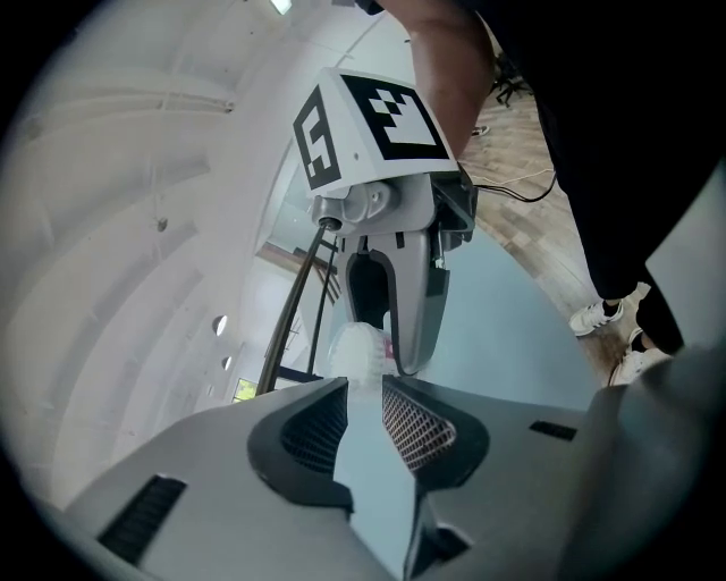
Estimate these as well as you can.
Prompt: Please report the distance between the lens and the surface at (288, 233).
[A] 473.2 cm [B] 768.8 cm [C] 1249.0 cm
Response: A

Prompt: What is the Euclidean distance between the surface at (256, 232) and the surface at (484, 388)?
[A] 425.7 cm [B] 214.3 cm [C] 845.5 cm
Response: A

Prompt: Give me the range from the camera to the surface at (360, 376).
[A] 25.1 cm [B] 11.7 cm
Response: B

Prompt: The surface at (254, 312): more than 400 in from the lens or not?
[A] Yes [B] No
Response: B

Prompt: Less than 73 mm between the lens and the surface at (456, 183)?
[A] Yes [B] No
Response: B

